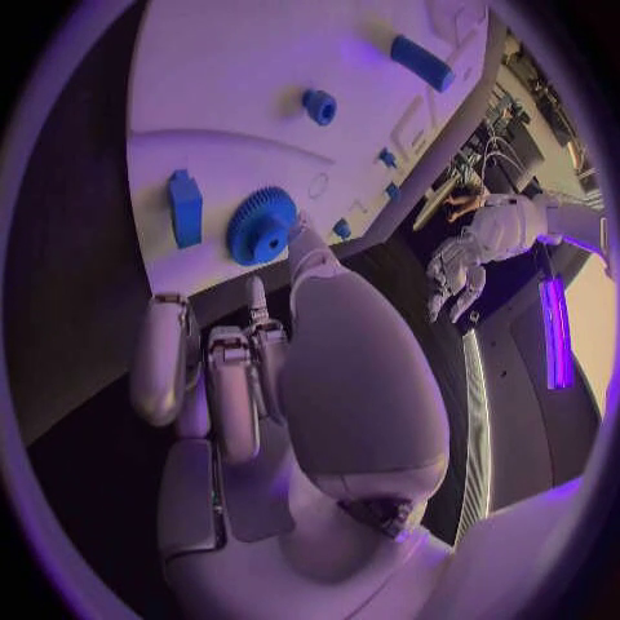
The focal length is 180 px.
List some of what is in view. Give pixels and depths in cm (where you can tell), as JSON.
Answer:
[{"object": "blue cylinder", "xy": [423, 62]}, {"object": "blue block", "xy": [185, 208], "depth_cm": 5.5}]

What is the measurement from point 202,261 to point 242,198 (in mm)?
50

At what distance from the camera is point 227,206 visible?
0.098m

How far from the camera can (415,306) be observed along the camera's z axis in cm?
142.5

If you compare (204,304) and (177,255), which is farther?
(204,304)

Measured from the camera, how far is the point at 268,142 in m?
0.081

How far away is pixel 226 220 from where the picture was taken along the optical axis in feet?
0.349

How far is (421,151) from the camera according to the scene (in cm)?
21.3

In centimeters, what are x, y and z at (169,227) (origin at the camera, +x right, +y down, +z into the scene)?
(-7.5, -3.7, 7.5)

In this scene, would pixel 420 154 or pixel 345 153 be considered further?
pixel 420 154

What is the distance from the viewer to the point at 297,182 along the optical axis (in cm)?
12.7

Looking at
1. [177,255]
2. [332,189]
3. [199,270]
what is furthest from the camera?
[332,189]

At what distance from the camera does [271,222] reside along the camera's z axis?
11.5 cm

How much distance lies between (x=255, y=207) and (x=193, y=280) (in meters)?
0.071

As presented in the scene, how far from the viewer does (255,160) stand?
0.086 m

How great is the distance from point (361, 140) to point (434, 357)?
1.545 m

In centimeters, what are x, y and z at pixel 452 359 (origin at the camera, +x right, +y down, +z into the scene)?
(147.8, 39.9, 134.1)
